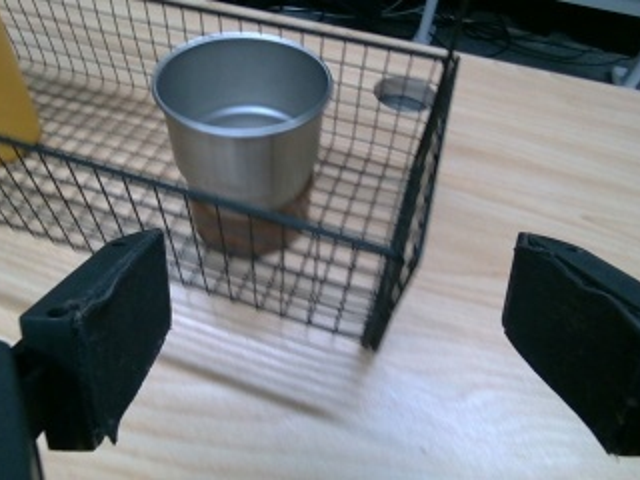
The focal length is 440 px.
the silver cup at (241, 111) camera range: 24.0 cm
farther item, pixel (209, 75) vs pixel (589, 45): pixel (589, 45)
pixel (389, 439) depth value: 18.2 cm
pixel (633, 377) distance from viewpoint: 6.7 cm
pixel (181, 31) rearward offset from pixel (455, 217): 11.5 cm
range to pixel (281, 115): 23.8 cm
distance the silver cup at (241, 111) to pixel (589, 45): 203.1 cm
